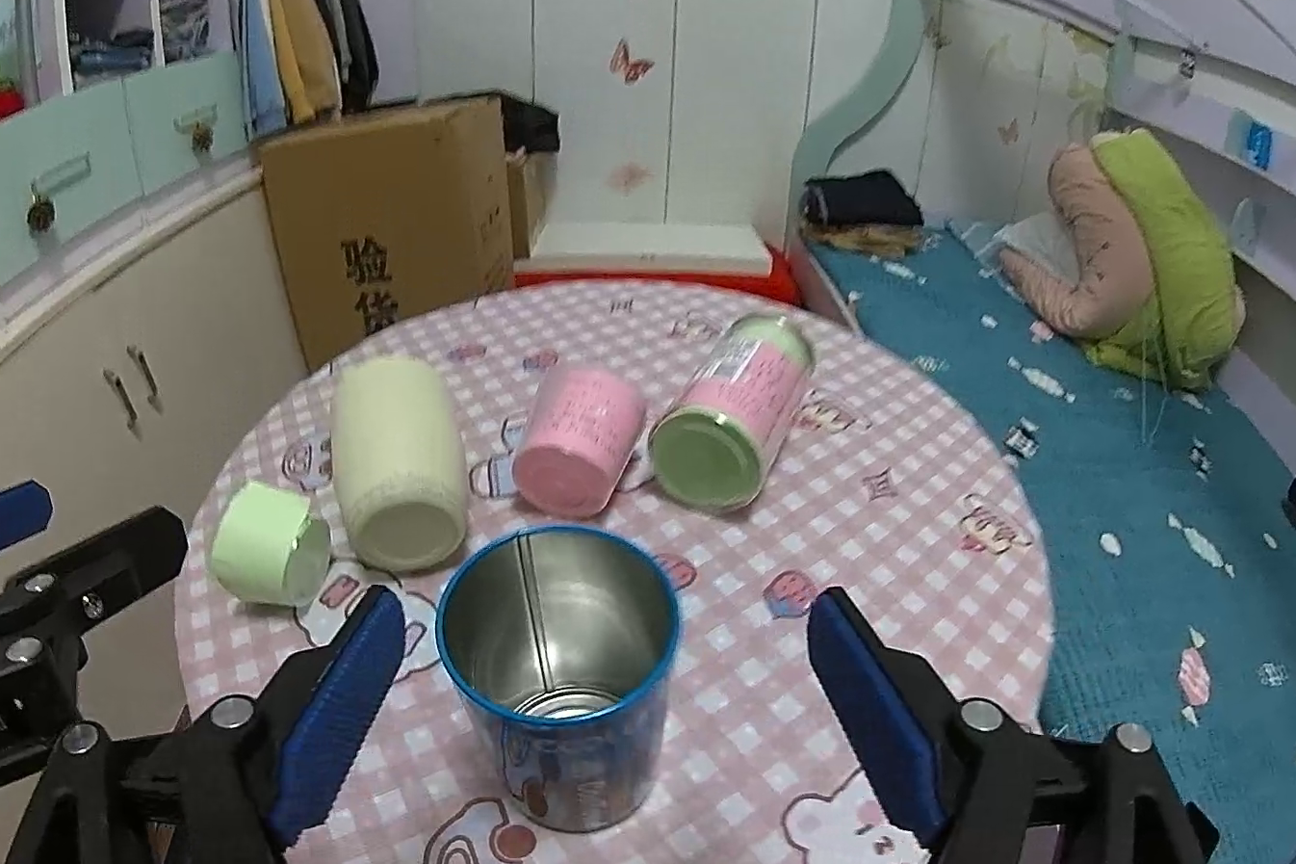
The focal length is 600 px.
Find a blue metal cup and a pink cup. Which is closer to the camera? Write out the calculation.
Blue metal cup: pixel (561, 625), depth ~ 16.8 cm
Pink cup: pixel (588, 412), depth ~ 32.3 cm
Comparison: 16.8 < 32.3
Closer to the camera: blue metal cup
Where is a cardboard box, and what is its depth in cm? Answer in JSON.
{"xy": [530, 172], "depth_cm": 143.9}
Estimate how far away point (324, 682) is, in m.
0.079
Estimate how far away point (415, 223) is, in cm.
104.4
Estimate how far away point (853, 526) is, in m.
0.325
